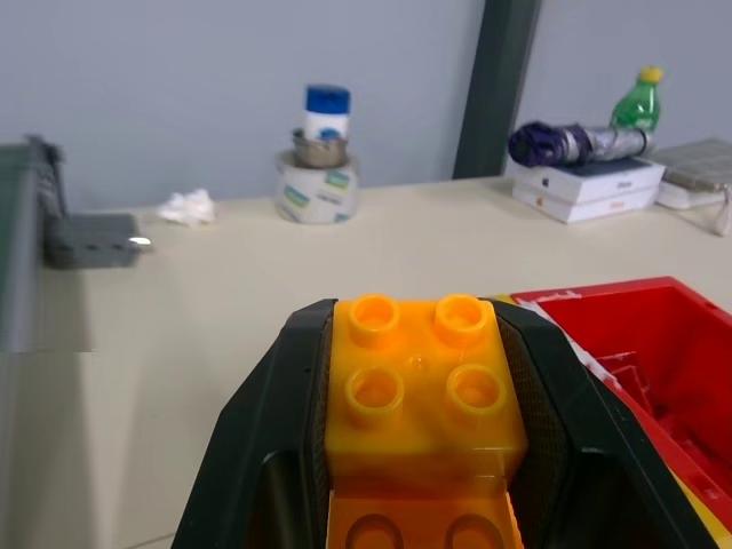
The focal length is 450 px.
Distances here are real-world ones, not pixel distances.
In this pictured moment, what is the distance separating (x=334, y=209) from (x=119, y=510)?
341 millimetres

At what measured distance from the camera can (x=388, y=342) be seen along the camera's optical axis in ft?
0.269

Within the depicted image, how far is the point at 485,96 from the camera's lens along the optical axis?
37.47 inches

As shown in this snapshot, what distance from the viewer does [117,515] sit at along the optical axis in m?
0.206

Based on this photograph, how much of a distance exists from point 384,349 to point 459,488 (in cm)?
2.6

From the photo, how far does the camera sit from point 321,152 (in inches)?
18.34

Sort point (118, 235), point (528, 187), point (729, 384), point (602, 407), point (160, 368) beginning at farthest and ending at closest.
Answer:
point (528, 187), point (118, 235), point (160, 368), point (729, 384), point (602, 407)

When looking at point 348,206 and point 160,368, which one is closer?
point 160,368

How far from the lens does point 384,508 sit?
0.242 feet

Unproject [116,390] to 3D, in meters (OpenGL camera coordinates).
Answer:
(-0.150, -0.069, -0.271)

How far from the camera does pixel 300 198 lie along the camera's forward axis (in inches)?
18.71

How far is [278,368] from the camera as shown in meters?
0.070

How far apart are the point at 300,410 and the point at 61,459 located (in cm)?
23.4

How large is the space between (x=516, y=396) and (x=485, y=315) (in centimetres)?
1.6

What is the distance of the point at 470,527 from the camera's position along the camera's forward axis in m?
0.070

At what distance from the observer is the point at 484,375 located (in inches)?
2.88

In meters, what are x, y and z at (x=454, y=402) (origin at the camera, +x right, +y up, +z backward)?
(0.014, -0.019, -0.069)

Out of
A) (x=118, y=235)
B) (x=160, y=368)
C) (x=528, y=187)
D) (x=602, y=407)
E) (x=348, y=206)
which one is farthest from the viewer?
(x=528, y=187)

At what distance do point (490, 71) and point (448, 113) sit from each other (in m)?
0.119

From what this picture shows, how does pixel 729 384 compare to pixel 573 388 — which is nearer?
pixel 573 388

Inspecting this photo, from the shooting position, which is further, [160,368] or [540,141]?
[540,141]

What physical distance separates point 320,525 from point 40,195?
41.6 centimetres

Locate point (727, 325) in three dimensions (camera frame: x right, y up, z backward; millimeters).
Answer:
(199, -27, -244)
